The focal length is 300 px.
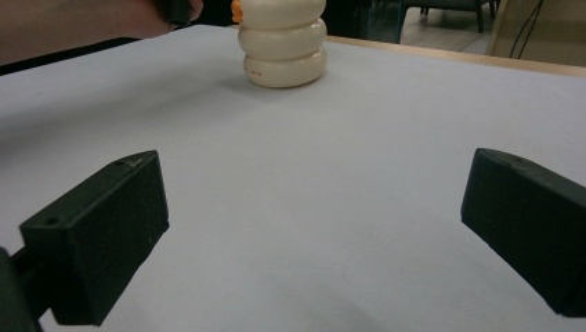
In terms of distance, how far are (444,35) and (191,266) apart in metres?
3.292

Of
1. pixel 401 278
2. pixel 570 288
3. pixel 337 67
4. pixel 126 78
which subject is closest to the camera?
pixel 570 288

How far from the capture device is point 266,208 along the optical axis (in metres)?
0.196

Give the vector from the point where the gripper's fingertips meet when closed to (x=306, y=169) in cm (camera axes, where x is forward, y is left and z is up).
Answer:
(11.3, -0.1, 0.4)

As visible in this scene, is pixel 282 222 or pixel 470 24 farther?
pixel 470 24

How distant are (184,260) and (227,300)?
3.8 cm

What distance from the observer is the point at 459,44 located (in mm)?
2561

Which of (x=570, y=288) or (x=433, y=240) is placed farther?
(x=433, y=240)

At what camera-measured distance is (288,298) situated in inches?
5.70

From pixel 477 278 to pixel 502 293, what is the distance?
11 mm

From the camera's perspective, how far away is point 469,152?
22.2 centimetres

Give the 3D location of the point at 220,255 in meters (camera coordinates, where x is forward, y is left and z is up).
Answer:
(0.169, 0.041, -0.050)

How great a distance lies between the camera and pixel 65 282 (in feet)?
0.188

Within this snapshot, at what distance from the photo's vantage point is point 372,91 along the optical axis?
324mm

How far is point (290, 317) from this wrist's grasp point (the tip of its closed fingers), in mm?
68

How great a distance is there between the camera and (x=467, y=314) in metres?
0.130

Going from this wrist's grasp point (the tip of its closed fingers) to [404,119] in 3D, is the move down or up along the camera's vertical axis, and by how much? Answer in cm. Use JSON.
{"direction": "up", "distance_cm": 4.8}

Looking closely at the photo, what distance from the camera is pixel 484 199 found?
83 millimetres

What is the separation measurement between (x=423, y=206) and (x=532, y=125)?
14.1 centimetres

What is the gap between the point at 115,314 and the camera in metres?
0.146

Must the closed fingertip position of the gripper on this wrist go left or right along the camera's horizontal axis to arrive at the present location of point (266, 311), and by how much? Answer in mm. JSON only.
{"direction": "left", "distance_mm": 21}

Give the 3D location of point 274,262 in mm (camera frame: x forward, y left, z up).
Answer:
(162, 10, -52)

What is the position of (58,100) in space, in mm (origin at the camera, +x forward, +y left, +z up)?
(383, 300, 84)

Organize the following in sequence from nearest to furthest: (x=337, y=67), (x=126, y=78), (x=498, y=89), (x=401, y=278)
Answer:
1. (x=401, y=278)
2. (x=498, y=89)
3. (x=337, y=67)
4. (x=126, y=78)

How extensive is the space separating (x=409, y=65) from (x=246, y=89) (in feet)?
0.676

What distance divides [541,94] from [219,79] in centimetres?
35.2

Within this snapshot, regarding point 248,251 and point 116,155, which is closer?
point 248,251
